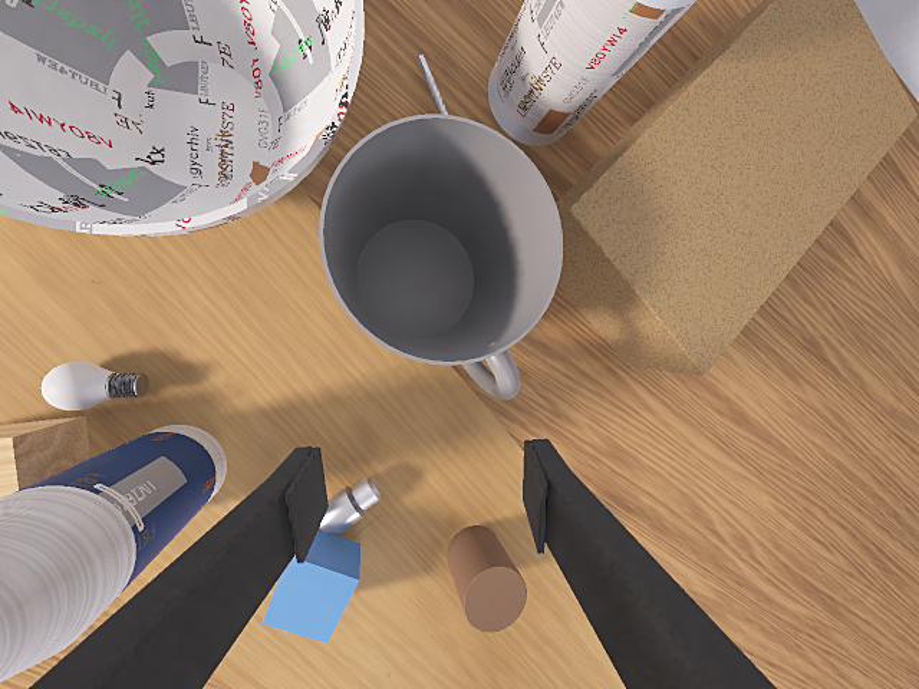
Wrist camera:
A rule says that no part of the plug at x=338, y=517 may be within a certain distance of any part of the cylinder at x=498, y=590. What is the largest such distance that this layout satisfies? 56 mm.
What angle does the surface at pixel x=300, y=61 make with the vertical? 34°.
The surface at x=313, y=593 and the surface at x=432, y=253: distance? 190 mm.
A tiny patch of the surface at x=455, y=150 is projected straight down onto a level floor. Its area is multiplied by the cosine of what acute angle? 89°.
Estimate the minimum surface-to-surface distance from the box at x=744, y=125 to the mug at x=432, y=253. 28 mm.
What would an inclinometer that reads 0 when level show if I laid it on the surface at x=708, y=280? 0°.
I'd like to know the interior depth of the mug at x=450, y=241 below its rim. 93 mm.
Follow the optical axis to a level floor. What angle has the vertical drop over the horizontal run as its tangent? 76°.
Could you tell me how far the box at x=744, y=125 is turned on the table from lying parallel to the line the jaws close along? 43°.
